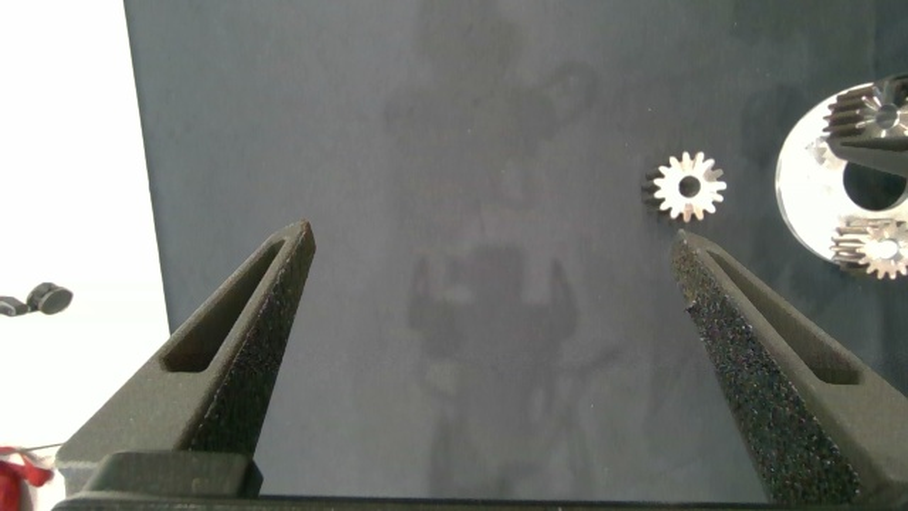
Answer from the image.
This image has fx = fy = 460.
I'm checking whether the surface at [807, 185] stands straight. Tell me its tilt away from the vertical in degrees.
85 deg
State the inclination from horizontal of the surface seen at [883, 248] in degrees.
11 deg
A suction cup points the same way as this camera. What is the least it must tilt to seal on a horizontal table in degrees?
6 deg
